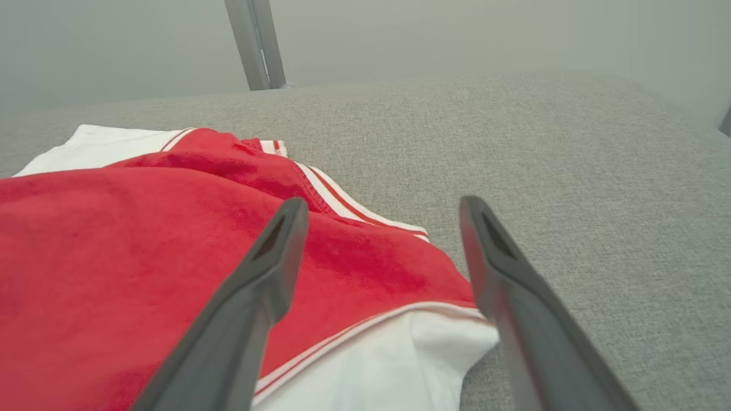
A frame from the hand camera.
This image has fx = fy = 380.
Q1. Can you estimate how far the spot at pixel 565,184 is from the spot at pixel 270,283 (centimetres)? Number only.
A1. 23.2

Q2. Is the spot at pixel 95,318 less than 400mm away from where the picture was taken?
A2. Yes

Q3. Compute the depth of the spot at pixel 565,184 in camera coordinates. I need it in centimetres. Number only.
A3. 25.2

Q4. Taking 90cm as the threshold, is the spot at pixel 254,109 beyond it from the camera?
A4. No

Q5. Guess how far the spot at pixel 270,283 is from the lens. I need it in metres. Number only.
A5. 0.081

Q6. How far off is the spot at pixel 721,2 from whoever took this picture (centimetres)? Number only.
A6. 62.8

